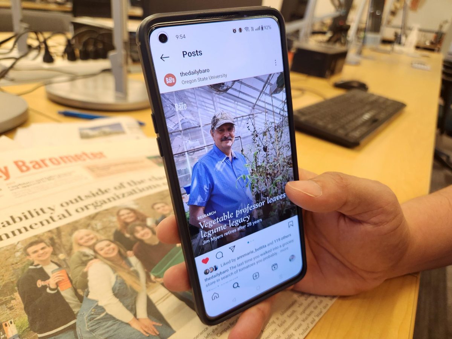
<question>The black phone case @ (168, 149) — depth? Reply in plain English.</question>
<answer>The black phone case @ (168, 149) lies at roughly 7.7 inches from the camera.</answer>
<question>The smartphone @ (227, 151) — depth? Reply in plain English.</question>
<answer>The smartphone @ (227, 151) lies at roughly 8.2 inches from the camera.</answer>
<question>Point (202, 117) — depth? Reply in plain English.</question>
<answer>Point (202, 117) lies at roughly 8.0 inches from the camera.</answer>
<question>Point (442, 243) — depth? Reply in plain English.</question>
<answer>Point (442, 243) lies at roughly 10.2 inches from the camera.</answer>
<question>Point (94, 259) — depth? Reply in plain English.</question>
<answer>Point (94, 259) lies at roughly 8.9 inches from the camera.</answer>
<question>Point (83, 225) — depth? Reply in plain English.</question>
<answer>Point (83, 225) lies at roughly 9.7 inches from the camera.</answer>
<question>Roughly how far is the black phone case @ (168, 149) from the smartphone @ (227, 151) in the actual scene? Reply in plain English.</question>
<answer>In the real scene, the black phone case @ (168, 149) and the smartphone @ (227, 151) are separated by 1.3 inches, point to point.</answer>
